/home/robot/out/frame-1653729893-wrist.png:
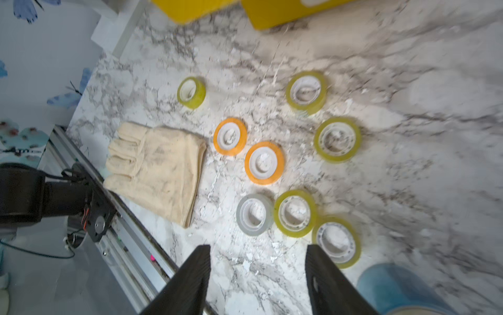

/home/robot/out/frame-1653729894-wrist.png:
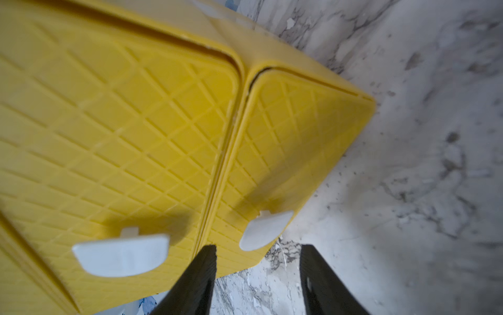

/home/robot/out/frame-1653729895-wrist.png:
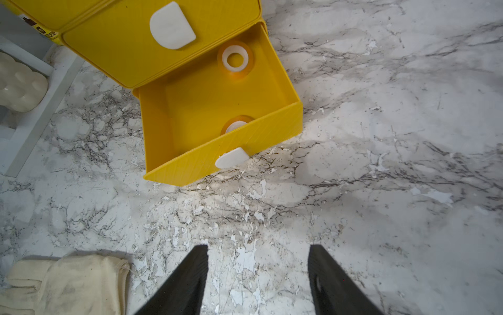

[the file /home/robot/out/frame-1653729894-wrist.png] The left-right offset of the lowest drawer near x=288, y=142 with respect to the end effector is 15 mm to the right.
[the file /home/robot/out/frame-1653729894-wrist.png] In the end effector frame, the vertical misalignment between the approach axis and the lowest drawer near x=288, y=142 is 58 mm up.
